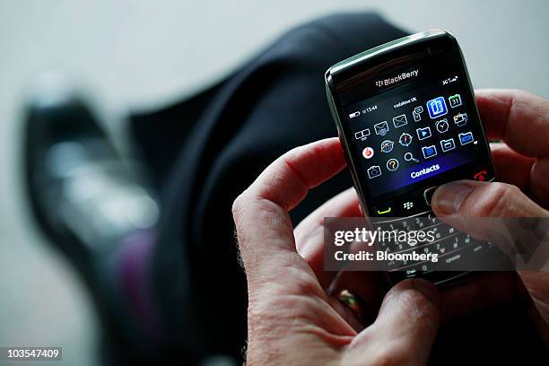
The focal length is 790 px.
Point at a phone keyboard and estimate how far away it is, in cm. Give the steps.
Position in the image: (440, 246)
Edges: (379, 241), (496, 250)
Size in the image = sqrt((496 - 379)^2 + (250 - 241)^2) = 117 px
Real size ≈ 5.3 cm
Distance = focal length * real size / size in the image = 790 * 5.3 / 117 = 35.8 cm
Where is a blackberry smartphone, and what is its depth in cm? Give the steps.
Position in the image: (410, 135)
Edges: (394, 40), (439, 283)
Size in the image = sqrt((439 - 394)^2 + (283 - 40)^2) = 247 px
Real size ≈ 10.9 cm
Distance = focal length * real size / size in the image = 790 * 10.9 / 247 = 34.9 cm
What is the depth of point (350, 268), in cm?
38.3
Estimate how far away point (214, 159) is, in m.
0.46
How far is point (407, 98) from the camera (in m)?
0.35
